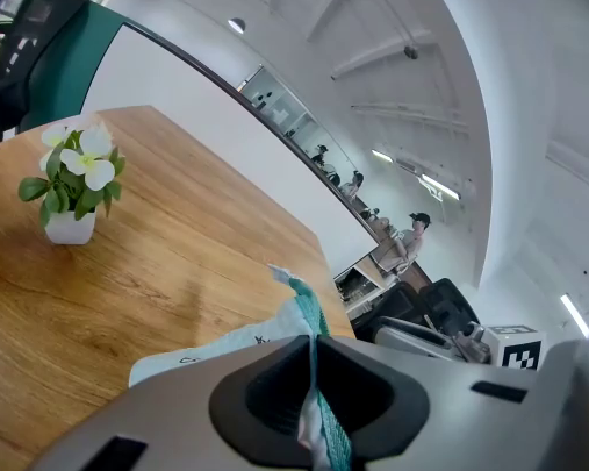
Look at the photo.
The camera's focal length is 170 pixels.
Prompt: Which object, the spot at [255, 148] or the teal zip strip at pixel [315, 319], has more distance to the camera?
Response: the spot at [255, 148]

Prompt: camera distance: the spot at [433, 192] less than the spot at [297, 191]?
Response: no

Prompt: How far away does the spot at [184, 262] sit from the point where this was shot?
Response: 274 mm

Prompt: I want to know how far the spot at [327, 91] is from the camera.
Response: 4425 mm

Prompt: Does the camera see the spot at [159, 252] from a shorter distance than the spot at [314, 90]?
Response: yes

